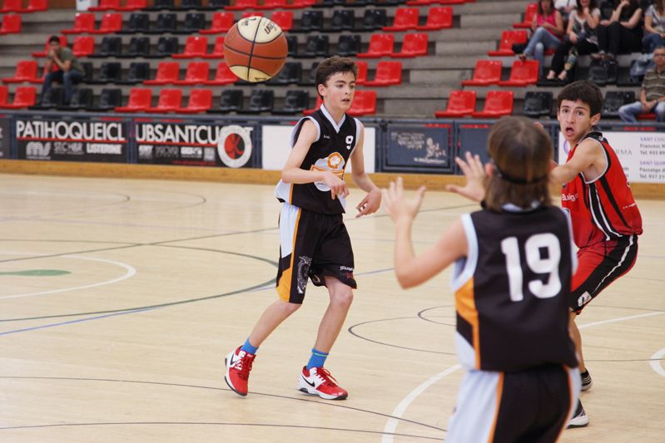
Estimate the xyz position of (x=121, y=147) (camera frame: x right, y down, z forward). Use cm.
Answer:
(-405, -142, 1920)

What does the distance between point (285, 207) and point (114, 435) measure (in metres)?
1.45

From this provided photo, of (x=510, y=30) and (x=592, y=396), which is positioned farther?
(x=510, y=30)

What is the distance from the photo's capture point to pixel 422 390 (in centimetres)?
504

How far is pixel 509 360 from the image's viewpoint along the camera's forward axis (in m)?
2.68

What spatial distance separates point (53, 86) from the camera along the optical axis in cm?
2181

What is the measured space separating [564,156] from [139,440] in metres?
11.9

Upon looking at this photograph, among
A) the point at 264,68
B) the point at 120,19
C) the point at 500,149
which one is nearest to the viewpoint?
the point at 500,149

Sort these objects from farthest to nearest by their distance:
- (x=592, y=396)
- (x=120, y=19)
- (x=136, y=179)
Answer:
(x=120, y=19) → (x=136, y=179) → (x=592, y=396)

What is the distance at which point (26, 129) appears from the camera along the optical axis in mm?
19812

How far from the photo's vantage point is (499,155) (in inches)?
105

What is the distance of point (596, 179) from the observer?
480cm

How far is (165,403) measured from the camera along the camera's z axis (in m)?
4.73

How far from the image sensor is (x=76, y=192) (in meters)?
16.2

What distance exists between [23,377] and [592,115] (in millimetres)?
3158

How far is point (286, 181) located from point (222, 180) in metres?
13.7

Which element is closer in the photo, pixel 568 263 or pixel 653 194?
pixel 568 263

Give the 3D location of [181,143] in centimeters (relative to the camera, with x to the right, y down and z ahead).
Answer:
(-281, -146, 1866)

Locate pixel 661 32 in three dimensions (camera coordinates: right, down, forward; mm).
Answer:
(5355, -3077, 16281)

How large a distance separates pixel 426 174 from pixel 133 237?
6.73 m

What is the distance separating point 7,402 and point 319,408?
1.47 metres

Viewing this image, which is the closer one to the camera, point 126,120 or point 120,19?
point 126,120

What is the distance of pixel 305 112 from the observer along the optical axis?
18516 mm
